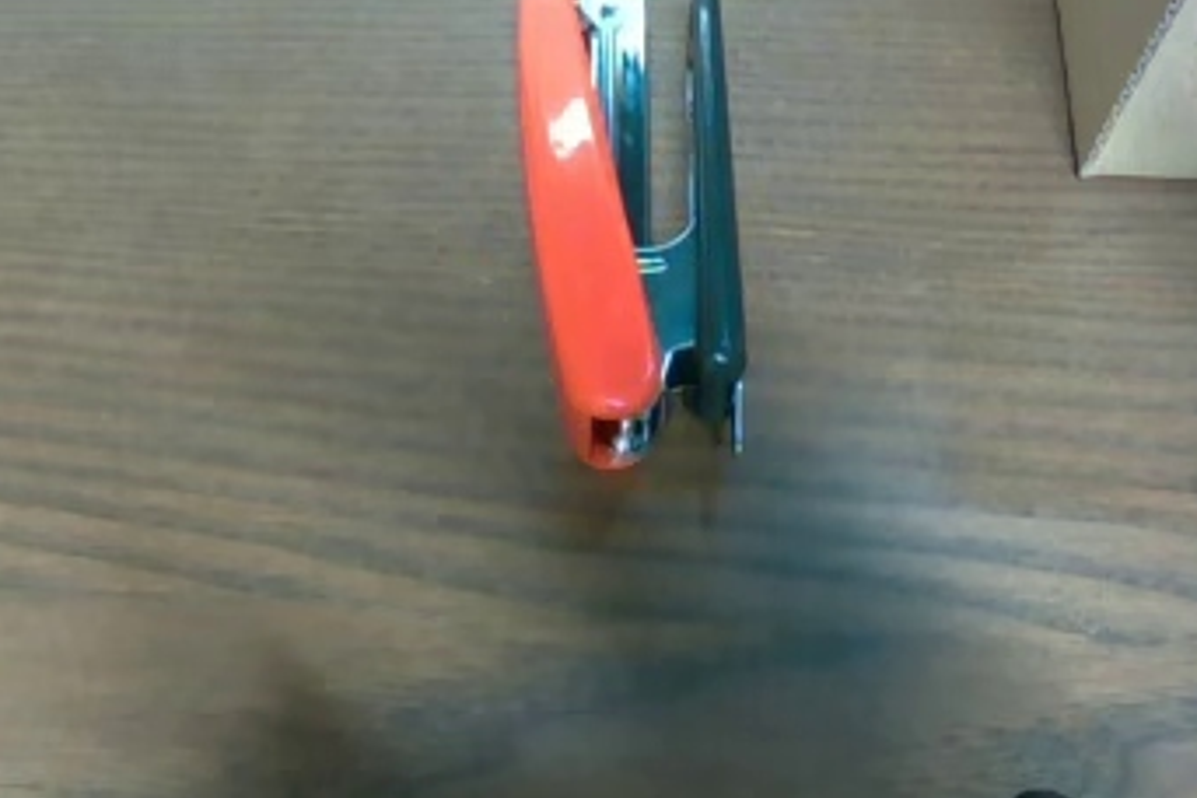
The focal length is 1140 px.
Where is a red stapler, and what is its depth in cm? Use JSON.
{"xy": [642, 292], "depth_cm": 18.3}
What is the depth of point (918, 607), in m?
0.179
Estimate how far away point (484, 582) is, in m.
0.189
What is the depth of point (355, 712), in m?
0.181
